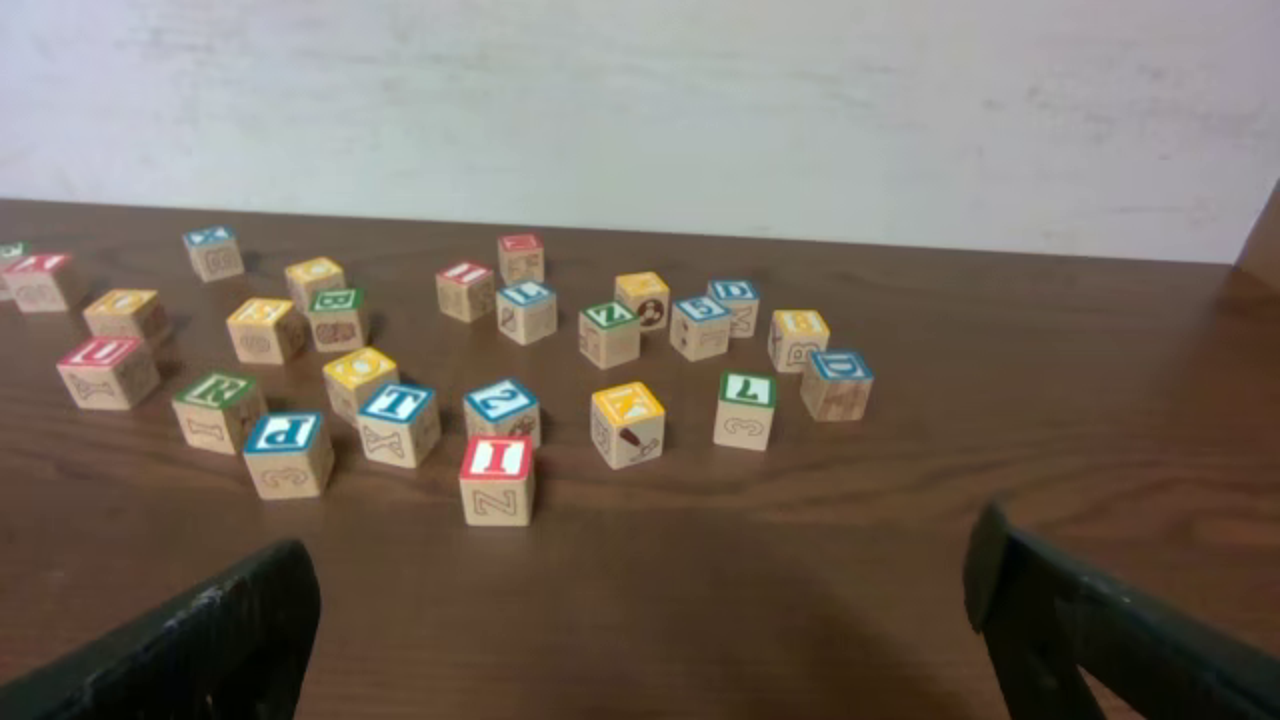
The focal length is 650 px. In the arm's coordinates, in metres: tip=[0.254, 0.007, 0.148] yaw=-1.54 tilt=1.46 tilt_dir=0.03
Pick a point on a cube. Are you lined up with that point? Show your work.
Cube: at (629, 417)
Spot straight below the gripper: below the picture
Error right in the picture ≈ -0.001 m
Error up in the picture ≈ 0.203 m
Picture right, in the arm's axes = (cos(yaw), sin(yaw)) = (cos(-1.54), sin(-1.54)) = (0.031, -1.000)
Picture up, in the arm's axes = (-sin(yaw), cos(yaw)) = (1.000, 0.031)
Move = error right * picture right + error up * picture up = -0.001 * (0.031, -1.000) + 0.203 * (1.000, 0.031) = (0.203, 0.007) m
Target = tip + move = (0.254, 0.007) + (0.203, 0.007) = (0.457, 0.014) m
Length of the move = sqrt(0.203^2 + 0.007^2) = 0.203 m
Lined up (within 0.02 m)? 0.203 >= 0.02, so no
